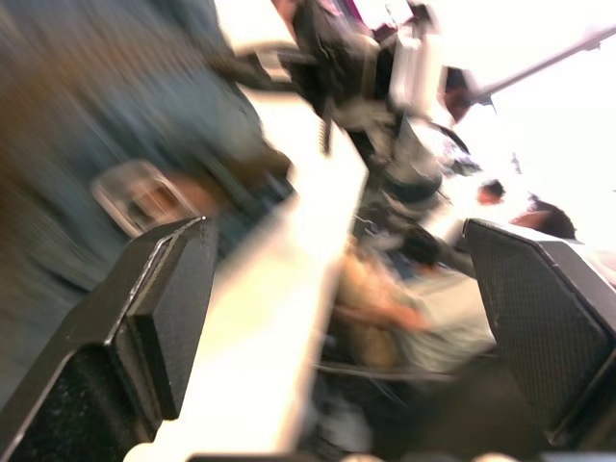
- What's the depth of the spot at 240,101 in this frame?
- The depth is 13.1 inches.
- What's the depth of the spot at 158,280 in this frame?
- The depth is 2.6 inches.
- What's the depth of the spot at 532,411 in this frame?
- The depth is 2.8 inches.
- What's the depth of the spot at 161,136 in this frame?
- The depth is 9.4 inches.
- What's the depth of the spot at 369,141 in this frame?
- The depth is 10.9 inches.
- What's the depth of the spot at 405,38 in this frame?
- The depth is 9.1 inches.
